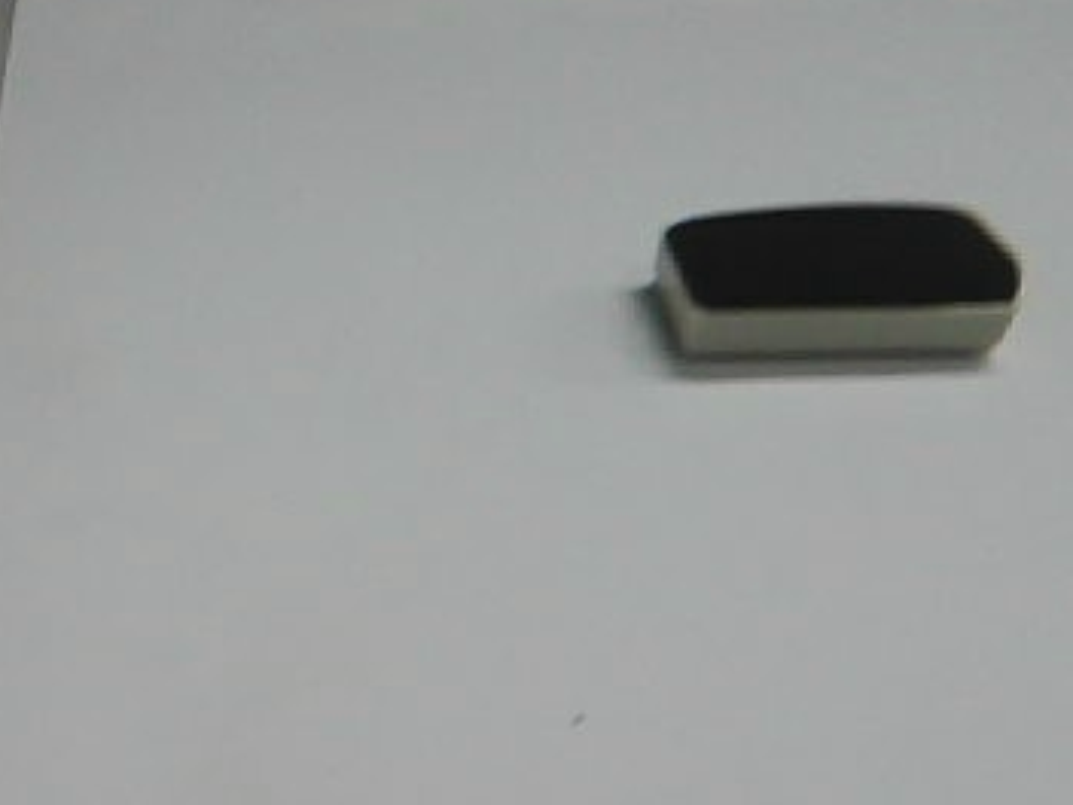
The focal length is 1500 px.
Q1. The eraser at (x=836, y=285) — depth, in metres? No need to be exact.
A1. roughly 0.50 m

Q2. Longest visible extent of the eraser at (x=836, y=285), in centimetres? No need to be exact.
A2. roughly 12 cm

